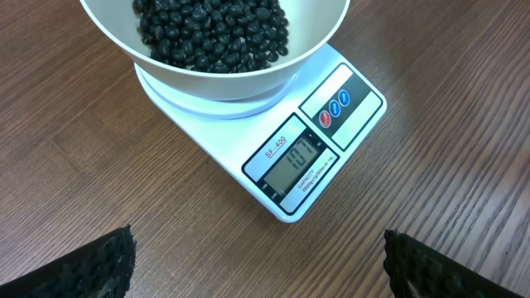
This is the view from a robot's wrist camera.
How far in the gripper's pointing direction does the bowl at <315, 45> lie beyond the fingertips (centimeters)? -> 10.5
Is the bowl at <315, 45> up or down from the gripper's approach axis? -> up
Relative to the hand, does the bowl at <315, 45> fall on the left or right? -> right
